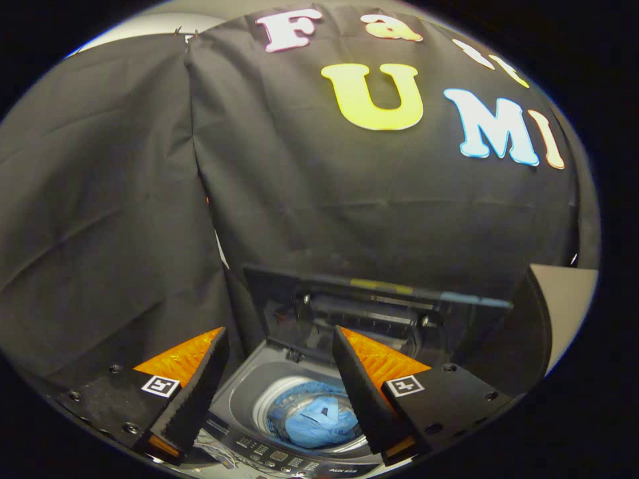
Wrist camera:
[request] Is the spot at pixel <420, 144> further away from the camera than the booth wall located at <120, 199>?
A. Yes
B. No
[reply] A
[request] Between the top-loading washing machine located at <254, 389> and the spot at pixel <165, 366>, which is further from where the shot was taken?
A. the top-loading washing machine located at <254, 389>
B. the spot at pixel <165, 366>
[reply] A
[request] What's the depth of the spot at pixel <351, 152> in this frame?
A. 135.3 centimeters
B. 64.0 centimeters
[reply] B
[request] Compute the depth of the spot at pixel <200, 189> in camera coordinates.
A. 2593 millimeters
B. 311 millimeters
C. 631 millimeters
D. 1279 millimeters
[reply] C
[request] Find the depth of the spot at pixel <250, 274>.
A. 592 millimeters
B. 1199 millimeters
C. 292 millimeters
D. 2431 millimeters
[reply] C
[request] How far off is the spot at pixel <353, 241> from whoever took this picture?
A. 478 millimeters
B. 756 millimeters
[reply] B
